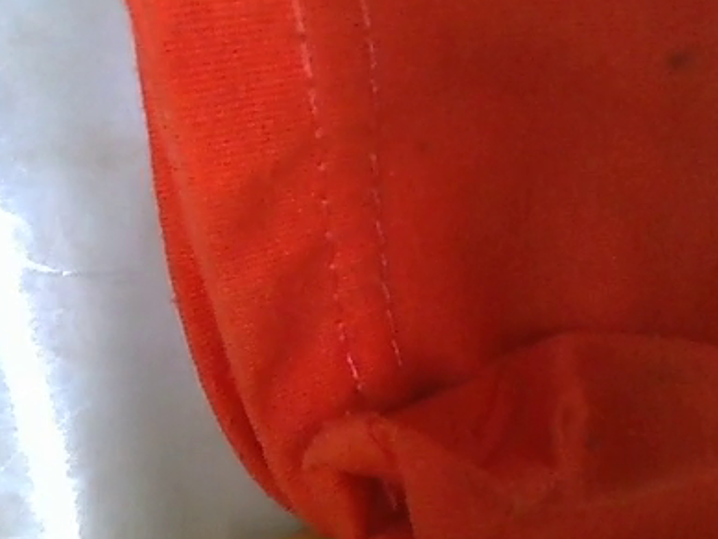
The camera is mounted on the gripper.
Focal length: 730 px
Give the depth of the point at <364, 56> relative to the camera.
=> 73 millimetres
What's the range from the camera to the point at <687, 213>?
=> 83 millimetres
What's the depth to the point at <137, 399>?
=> 85 millimetres
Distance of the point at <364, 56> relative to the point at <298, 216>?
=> 17 millimetres
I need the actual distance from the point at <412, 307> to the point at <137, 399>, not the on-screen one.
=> 34 millimetres
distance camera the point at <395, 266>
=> 79 millimetres
